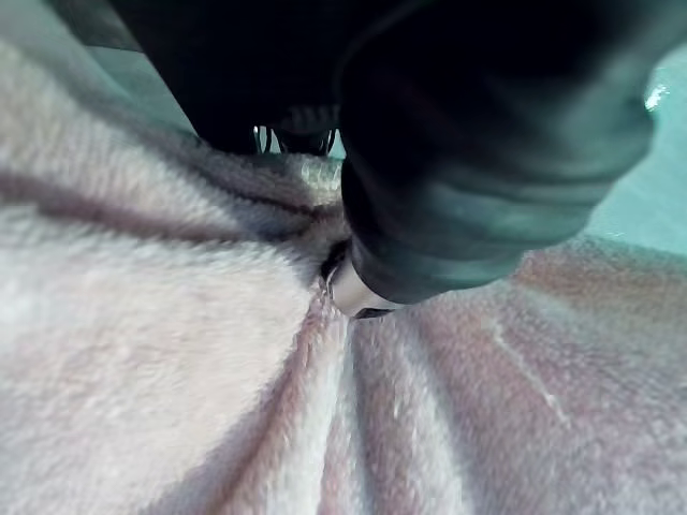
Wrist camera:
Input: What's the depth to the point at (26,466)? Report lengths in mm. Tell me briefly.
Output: From where the picture was taken, the point at (26,466) is about 71 millimeters away.
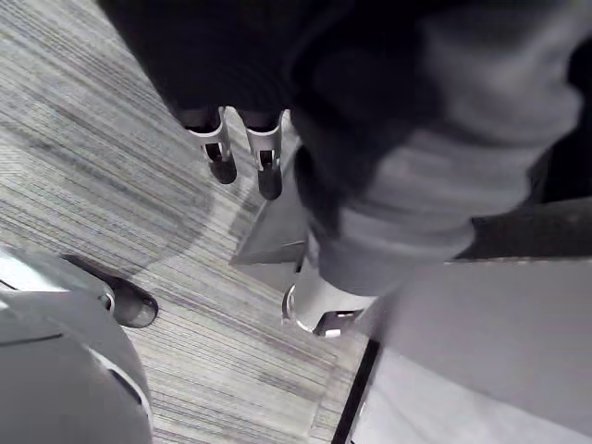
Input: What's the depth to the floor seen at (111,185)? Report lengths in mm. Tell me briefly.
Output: From where the picture was taken, the floor seen at (111,185) is about 523 millimeters away.
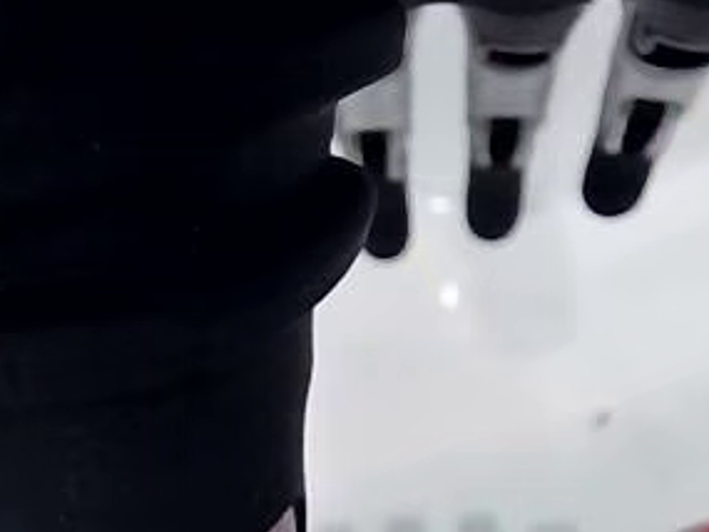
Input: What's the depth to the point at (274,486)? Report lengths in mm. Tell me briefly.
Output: From where the picture was taken, the point at (274,486) is about 80 millimeters away.
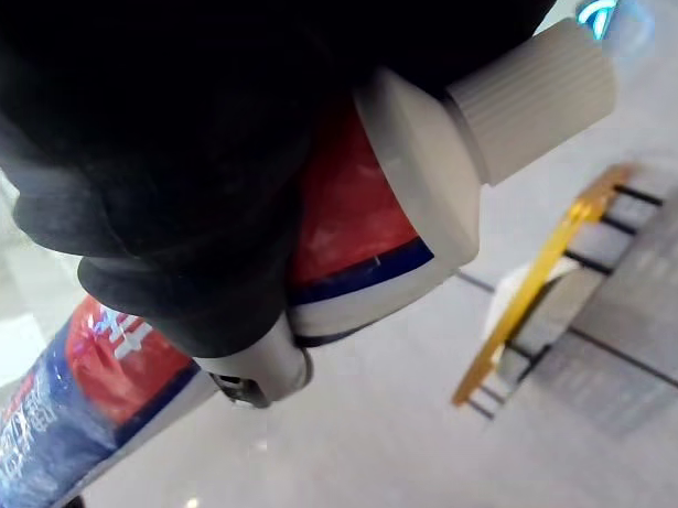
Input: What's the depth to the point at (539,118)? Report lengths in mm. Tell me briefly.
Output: From where the picture was taken, the point at (539,118) is about 72 millimeters away.
